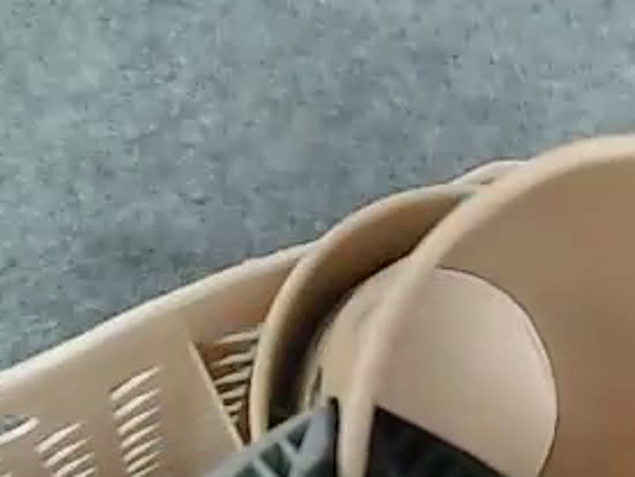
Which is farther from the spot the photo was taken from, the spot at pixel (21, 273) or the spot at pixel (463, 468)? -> The spot at pixel (21, 273)
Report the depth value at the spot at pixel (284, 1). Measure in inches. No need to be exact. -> 15 inches
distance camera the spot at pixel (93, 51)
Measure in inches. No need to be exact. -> 14 inches
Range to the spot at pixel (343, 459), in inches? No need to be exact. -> 5 inches
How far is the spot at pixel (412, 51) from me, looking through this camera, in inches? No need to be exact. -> 15 inches
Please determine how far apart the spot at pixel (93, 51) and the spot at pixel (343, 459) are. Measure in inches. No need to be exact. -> 10 inches
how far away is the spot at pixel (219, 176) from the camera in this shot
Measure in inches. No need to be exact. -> 14 inches
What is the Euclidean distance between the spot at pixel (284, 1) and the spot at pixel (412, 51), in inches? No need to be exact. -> 2 inches
